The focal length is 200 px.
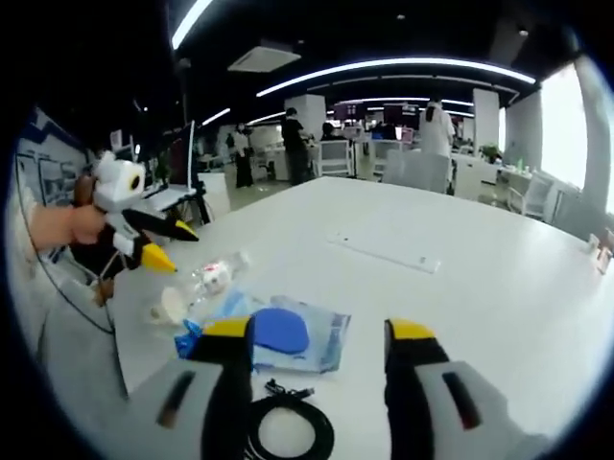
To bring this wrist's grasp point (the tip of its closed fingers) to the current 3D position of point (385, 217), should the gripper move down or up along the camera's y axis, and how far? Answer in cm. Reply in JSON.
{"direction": "up", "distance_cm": 10.6}

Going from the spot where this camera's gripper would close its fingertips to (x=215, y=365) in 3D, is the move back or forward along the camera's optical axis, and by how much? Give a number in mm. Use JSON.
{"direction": "back", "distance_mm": 75}

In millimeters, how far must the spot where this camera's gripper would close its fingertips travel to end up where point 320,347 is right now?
151

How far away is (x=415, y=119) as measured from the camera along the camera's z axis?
2.48 metres

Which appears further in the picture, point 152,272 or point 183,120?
point 183,120

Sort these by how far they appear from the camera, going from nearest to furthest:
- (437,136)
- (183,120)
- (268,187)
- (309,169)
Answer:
(183,120) → (437,136) → (309,169) → (268,187)

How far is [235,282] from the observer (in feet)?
1.29

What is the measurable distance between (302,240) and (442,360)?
481 millimetres

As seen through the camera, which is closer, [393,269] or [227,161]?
[393,269]

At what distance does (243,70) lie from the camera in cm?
246.2

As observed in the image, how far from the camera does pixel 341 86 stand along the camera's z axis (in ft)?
15.45

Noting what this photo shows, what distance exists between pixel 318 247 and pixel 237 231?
0.29m

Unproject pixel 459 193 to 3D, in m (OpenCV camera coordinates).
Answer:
(2.015, -0.561, 2.256)

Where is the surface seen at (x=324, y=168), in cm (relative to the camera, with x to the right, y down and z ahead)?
(14.0, -95.9, 286.4)

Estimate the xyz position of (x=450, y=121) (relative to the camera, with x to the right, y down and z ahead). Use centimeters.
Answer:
(160.4, -132.9, 170.9)

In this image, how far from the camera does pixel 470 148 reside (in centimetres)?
361.3

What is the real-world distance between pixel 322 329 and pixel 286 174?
172.05 inches

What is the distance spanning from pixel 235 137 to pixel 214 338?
6100 millimetres

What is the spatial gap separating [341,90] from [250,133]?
9.621 feet

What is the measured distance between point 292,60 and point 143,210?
3676mm

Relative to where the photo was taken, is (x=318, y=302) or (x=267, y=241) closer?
(x=318, y=302)

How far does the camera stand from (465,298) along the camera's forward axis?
0.28 m

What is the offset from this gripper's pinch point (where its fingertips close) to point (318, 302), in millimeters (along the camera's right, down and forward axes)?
(-5, 65, 206)

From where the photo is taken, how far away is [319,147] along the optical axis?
271.4cm

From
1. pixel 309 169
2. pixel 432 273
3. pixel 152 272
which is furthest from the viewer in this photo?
pixel 309 169

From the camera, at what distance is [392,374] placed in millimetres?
67

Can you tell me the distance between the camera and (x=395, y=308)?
0.984ft
